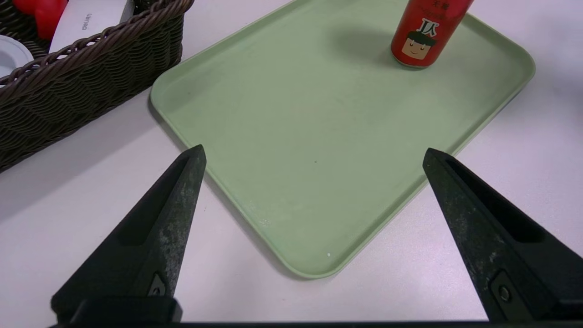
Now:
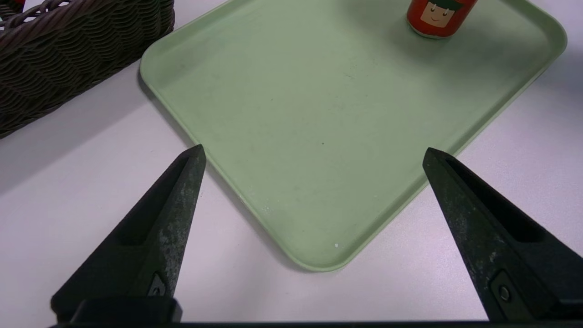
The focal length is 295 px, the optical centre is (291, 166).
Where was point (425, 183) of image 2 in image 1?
[412, 193]
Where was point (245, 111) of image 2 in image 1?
[244, 133]
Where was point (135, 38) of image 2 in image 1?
[147, 70]
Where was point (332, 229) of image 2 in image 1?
[324, 239]
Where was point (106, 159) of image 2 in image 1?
[118, 177]
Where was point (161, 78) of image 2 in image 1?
[169, 104]
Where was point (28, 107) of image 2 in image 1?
[51, 131]
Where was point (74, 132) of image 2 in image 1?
[89, 152]
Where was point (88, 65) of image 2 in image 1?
[105, 93]
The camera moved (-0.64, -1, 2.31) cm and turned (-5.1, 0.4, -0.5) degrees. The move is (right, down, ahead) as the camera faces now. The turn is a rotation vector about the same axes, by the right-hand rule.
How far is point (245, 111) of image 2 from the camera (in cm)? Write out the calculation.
Match in image 1: (244, 133)
Lens distortion: small
Without the rotation = (244, 133) rotated by (5.1, -0.4, 0.5) degrees = (242, 106)
Parallax in y = 106 − 111 = -5 px, too small to triangulate
Depth ≈ 27.4 cm
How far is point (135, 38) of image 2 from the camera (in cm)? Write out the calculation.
Match in image 1: (147, 70)
Lens distortion: small
Without the rotation = (147, 70) rotated by (5.1, -0.4, 0.5) degrees = (140, 38)
Parallax in x = 140 − 135 = 5 px, too small to triangulate
Depth ≈ 26.5 cm
